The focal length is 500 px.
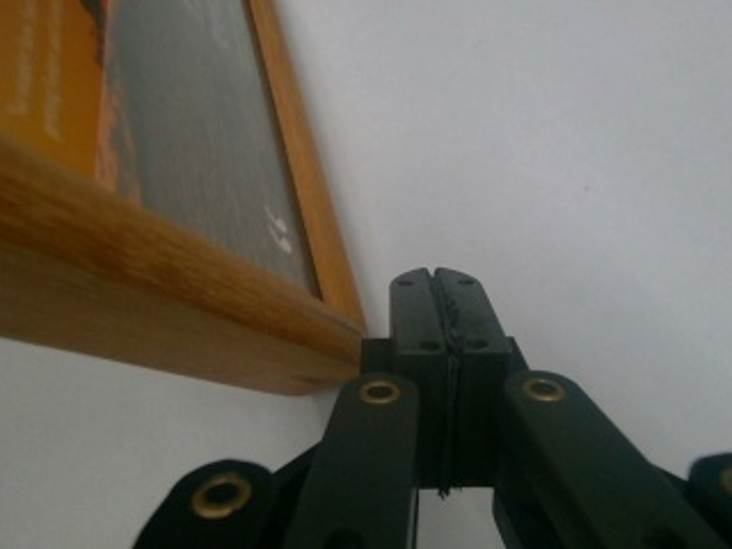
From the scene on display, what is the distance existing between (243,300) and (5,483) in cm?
9.4

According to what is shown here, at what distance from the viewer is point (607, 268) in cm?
13.7

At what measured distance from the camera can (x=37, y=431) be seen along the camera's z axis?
0.120 meters

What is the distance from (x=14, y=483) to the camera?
0.115 metres

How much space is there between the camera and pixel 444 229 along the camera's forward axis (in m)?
0.144

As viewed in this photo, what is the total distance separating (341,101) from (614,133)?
92 mm

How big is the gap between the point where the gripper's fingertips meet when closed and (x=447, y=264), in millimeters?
30

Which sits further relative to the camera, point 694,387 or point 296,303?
point 694,387

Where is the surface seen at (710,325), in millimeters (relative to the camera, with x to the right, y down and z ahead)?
(92, 14, 127)

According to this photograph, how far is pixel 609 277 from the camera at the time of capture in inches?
5.32

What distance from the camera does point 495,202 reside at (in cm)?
14.9

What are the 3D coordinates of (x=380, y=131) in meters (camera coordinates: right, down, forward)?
(0.005, -0.047, 0.163)

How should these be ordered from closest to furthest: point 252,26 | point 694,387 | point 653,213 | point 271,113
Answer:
1. point 694,387
2. point 653,213
3. point 271,113
4. point 252,26

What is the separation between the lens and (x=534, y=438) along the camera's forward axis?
0.193ft

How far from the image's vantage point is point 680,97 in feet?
0.551

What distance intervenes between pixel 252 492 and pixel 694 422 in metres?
0.111

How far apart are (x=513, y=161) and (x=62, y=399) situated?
141mm

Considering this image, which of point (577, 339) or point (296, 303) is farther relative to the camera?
point (577, 339)

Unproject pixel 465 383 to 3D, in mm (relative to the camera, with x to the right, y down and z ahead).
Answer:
(15, 16, 74)

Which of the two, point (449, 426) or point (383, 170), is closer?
point (449, 426)

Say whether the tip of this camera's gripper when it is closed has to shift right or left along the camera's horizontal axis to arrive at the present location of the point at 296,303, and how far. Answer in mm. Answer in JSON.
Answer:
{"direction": "left", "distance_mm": 25}

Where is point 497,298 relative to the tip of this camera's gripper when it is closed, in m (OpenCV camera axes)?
(0.021, 0.000, 0.021)

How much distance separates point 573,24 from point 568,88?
0.120 ft

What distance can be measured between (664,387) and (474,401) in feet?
0.245

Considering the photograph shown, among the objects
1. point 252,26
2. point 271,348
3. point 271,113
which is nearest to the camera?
point 271,348

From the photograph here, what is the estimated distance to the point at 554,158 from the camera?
15.6 centimetres

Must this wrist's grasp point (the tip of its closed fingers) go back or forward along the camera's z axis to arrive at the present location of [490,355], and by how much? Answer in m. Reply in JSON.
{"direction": "back", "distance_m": 0.039}
